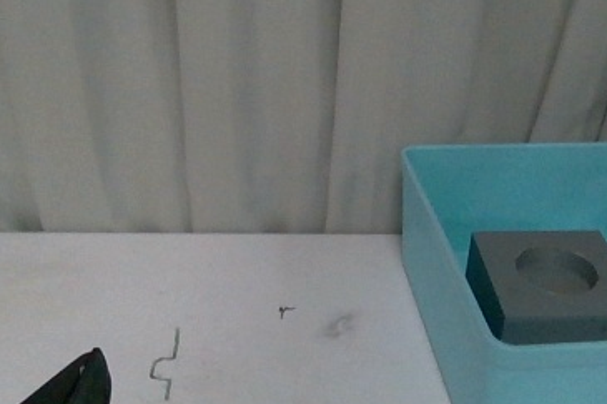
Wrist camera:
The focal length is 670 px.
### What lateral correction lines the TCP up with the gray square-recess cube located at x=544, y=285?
right: 145 mm

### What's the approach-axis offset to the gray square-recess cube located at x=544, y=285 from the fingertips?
roughly 271 mm

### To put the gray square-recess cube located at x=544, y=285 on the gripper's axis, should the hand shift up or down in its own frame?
down

